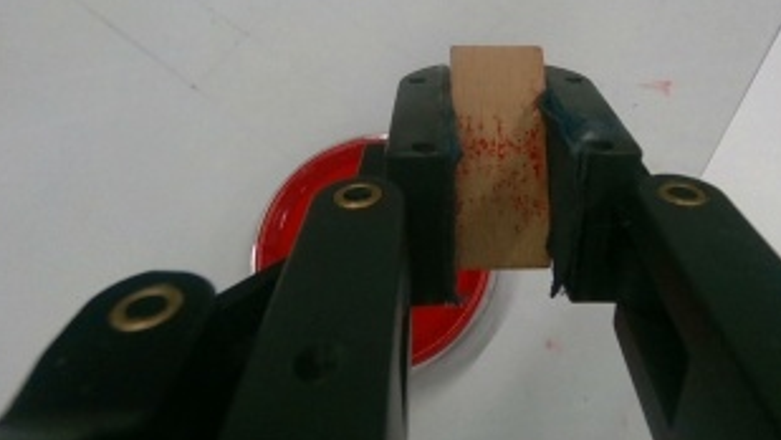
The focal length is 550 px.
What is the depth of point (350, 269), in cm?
6.4
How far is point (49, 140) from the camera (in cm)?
20.8
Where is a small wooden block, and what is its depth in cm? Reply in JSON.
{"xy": [496, 72], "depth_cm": 10.1}
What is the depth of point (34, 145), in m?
0.207
